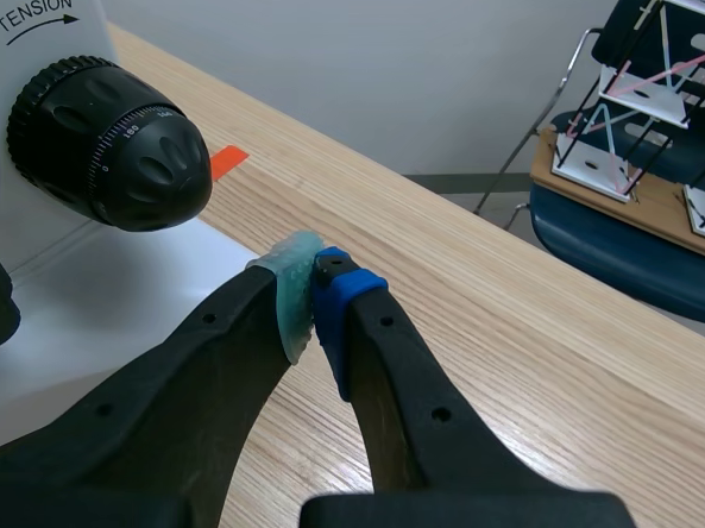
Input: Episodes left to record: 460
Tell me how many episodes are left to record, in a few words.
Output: 460 episodes
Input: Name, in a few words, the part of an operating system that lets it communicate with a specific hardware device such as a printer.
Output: A device driver
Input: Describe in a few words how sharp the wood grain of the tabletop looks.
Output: Fairly sharp and clear
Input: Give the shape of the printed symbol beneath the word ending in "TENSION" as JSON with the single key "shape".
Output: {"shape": "curved arrow"}
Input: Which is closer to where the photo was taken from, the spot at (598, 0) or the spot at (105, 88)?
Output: spot at (105, 88)
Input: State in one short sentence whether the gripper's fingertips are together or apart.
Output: The gripper's fingertips are together.
